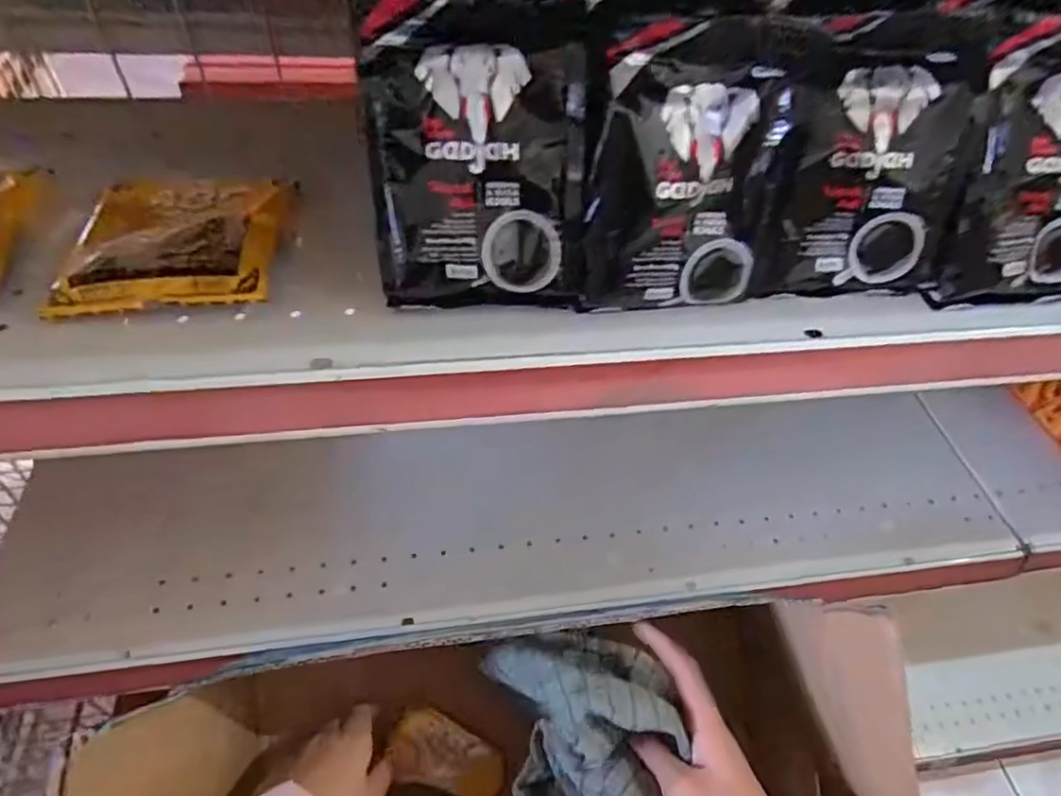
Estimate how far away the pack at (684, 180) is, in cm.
28.8
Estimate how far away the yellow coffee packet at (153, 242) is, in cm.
32.0
